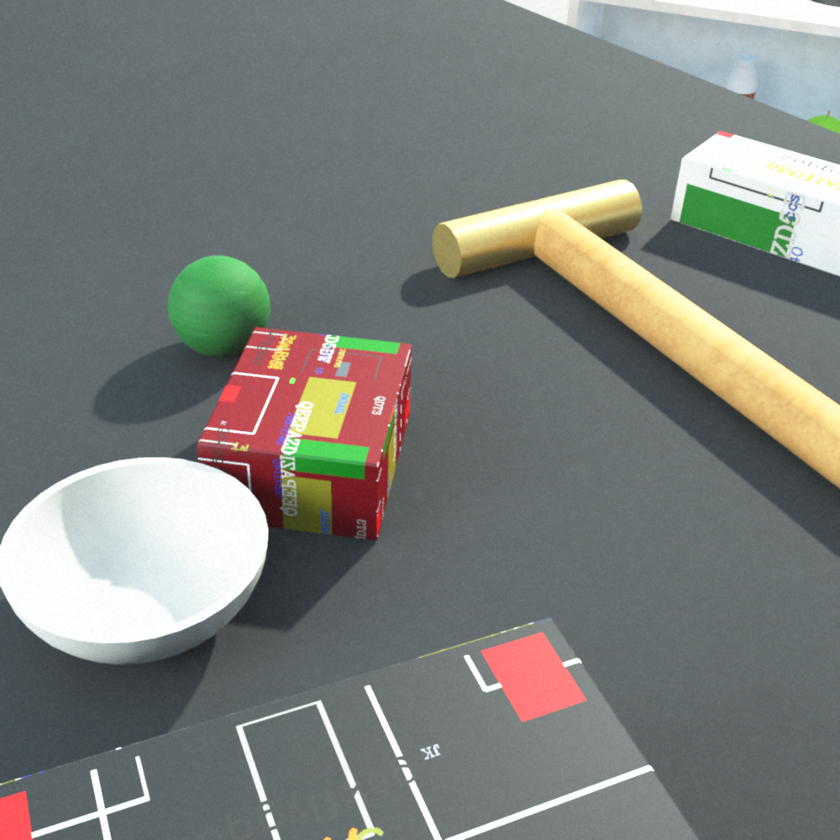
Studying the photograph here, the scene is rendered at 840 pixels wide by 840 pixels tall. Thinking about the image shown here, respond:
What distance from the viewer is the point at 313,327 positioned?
0.490 m

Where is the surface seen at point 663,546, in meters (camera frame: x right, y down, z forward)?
(0.086, 0.045, 0.385)

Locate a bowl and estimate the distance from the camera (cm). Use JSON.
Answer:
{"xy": [134, 559], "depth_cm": 36.5}

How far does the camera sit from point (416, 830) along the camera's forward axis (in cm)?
22.7

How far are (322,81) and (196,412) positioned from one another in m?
0.370

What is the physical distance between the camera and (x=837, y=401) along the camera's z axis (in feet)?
1.503

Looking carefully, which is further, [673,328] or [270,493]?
[673,328]

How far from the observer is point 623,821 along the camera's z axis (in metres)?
0.230

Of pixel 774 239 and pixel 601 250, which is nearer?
pixel 601 250

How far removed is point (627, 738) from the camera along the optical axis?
246 millimetres

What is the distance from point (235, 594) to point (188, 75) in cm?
51.1

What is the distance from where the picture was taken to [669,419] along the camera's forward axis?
444 mm

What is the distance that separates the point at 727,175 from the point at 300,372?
0.902 ft

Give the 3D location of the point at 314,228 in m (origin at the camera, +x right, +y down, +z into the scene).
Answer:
(-0.055, -0.100, 0.564)

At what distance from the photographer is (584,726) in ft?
0.816

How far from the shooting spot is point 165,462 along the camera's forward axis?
367 mm

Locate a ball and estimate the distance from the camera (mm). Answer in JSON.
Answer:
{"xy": [217, 305], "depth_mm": 440}

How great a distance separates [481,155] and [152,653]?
1.367ft

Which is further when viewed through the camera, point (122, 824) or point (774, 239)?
point (774, 239)
